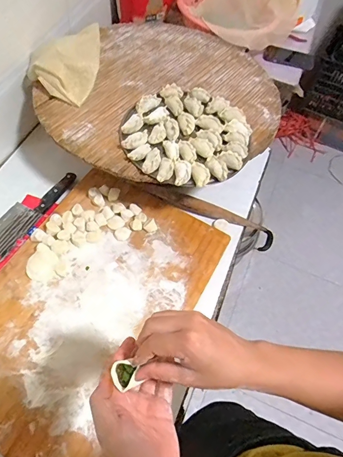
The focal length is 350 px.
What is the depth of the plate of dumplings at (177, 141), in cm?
71.1
